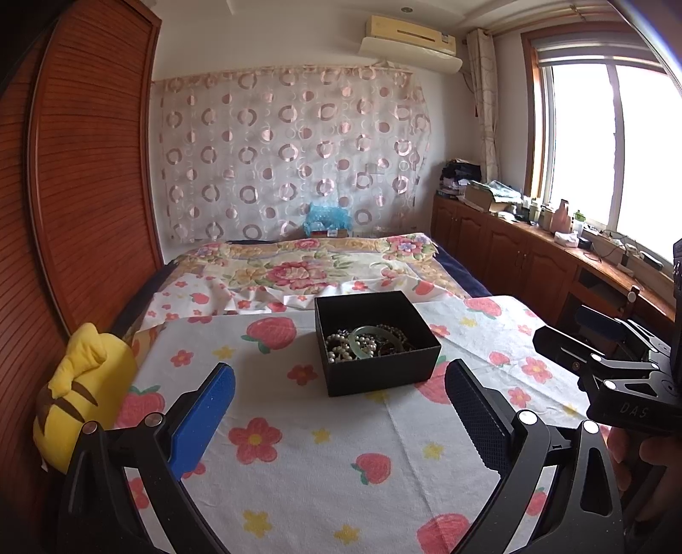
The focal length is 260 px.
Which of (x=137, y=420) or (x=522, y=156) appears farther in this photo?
(x=522, y=156)

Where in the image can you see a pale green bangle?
(370, 339)

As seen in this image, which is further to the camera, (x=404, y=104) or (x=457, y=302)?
(x=404, y=104)

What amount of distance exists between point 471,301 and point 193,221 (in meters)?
2.131

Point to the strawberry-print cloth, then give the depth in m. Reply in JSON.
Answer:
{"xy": [298, 460], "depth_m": 0.206}

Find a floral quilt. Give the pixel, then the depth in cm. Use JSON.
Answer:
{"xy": [307, 264], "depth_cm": 126.6}

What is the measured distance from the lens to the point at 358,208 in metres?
2.130

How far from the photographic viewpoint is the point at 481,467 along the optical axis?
0.187 m

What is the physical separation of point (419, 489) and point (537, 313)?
1.469 metres

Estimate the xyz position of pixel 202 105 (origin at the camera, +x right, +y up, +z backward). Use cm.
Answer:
(-107.2, 143.3, -145.5)

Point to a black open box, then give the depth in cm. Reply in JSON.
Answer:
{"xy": [379, 375], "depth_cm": 27.0}

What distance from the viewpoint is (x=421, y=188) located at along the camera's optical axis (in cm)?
212.3

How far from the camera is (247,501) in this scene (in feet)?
0.528

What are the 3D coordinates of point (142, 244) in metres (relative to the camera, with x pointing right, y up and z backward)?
(-0.911, 0.210, -0.943)

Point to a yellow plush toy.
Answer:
[81,396]

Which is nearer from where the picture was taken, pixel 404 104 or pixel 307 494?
pixel 307 494

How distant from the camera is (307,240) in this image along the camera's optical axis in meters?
1.479

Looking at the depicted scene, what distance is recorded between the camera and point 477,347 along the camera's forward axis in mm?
345

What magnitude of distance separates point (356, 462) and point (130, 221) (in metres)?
1.195

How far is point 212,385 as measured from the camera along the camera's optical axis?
88 millimetres

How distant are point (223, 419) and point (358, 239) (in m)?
1.349

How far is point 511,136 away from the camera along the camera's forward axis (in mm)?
1506
